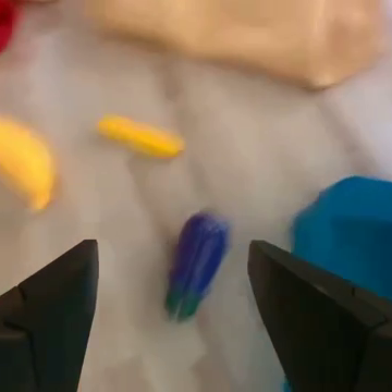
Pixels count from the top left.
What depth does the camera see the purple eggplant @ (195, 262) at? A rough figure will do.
25cm
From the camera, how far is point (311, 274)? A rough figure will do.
9cm
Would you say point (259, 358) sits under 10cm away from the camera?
No
